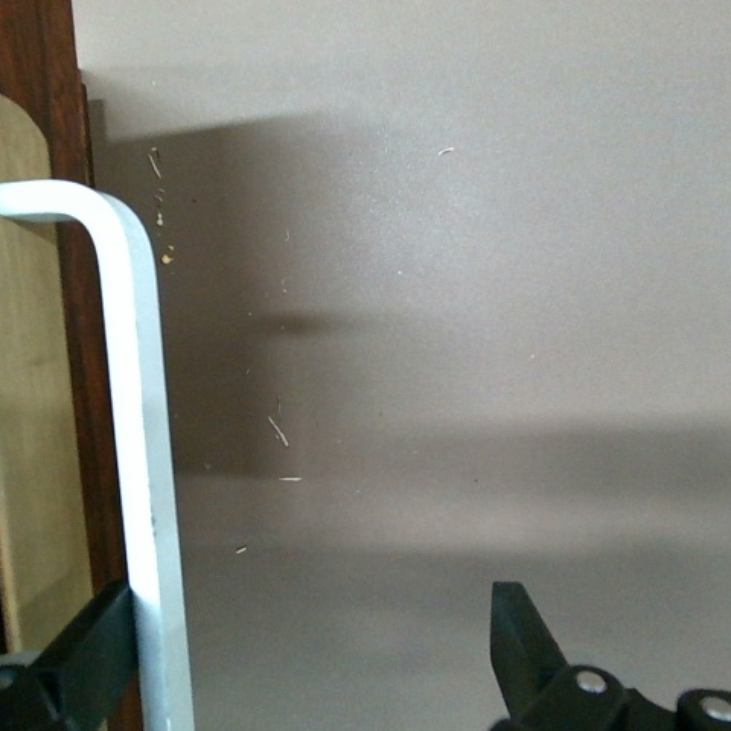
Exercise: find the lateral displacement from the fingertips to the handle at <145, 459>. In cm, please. left 3.7
